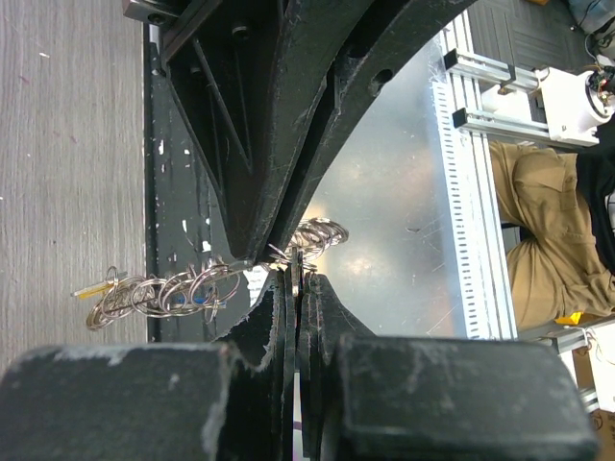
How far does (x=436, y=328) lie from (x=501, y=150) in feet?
1.854

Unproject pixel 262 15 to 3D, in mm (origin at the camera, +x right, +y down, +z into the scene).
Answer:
(-14, -64, 111)

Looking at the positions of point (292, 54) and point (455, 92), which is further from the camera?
point (455, 92)

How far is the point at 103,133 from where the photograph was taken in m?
0.405

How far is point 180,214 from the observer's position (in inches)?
16.90

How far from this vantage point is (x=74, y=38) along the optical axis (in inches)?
16.02

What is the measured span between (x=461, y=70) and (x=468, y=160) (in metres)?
0.173

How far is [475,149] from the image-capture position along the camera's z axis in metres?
0.689

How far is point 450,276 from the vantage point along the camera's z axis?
0.608 metres

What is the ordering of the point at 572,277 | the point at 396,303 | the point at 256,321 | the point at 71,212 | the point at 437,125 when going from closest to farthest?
the point at 256,321, the point at 71,212, the point at 396,303, the point at 437,125, the point at 572,277

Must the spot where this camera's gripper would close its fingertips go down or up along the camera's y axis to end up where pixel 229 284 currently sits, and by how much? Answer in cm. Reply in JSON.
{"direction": "down", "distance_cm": 4.3}

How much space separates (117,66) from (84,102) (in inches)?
2.28

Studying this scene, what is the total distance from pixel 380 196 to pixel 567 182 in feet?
1.945

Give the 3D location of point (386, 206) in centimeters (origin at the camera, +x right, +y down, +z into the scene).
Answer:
(11.8, -4.0, 57.0)

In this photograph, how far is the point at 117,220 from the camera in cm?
39.8

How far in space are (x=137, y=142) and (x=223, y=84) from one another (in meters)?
0.341

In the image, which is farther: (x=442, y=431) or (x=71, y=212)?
(x=71, y=212)

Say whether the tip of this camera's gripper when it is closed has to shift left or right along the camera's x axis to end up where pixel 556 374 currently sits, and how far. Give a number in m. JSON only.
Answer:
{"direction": "right", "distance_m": 0.025}

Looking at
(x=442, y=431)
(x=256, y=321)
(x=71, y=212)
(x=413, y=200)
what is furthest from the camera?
(x=413, y=200)

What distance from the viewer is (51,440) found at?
2.9 centimetres

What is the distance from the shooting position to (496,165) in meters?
0.917

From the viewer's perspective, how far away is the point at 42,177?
373mm

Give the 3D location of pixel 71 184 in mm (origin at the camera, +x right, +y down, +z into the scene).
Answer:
(-243, -49, 384)

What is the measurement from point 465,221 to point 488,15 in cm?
216.8

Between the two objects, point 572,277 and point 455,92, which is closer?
point 455,92

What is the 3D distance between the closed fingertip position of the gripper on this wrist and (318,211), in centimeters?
36.6

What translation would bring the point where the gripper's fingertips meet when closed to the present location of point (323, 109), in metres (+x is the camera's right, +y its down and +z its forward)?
(0.008, -0.057, -0.029)
